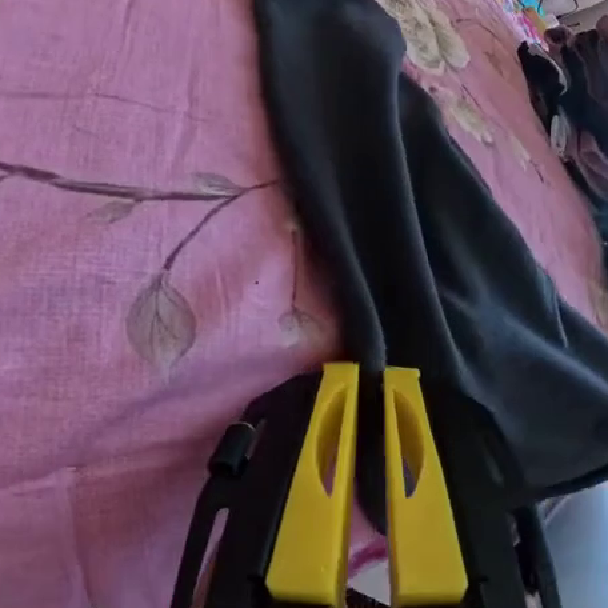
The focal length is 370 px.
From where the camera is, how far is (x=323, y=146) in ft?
0.562

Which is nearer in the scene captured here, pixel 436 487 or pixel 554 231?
pixel 436 487

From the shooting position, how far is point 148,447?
4.20 inches

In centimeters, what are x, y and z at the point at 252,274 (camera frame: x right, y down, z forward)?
(-1.9, -1.1, 13.9)

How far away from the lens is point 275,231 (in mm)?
149

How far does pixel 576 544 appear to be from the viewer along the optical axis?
27.2 cm

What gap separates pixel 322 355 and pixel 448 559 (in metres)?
0.097

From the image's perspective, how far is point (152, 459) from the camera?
0.349ft

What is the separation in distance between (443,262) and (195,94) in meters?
0.144

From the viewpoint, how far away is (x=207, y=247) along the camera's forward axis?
0.132 m

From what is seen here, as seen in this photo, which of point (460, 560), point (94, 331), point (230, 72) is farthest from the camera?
point (230, 72)

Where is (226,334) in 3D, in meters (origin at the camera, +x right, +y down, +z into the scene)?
(-0.027, 0.010, 0.127)

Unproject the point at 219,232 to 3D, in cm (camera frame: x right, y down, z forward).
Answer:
(-3.1, -2.6, 13.6)

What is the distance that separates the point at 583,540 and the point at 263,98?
0.481 meters

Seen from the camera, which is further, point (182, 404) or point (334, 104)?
point (334, 104)

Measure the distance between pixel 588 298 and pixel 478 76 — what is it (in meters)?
0.314

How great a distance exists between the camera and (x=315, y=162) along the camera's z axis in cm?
16.6

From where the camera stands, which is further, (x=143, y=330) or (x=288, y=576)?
(x=143, y=330)

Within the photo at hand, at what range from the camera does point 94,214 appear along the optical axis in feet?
0.371

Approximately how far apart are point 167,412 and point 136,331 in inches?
1.05

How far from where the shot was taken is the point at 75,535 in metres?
0.088

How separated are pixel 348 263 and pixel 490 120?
0.947ft

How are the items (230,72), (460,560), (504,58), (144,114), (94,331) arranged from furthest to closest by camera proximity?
(504,58)
(230,72)
(144,114)
(94,331)
(460,560)
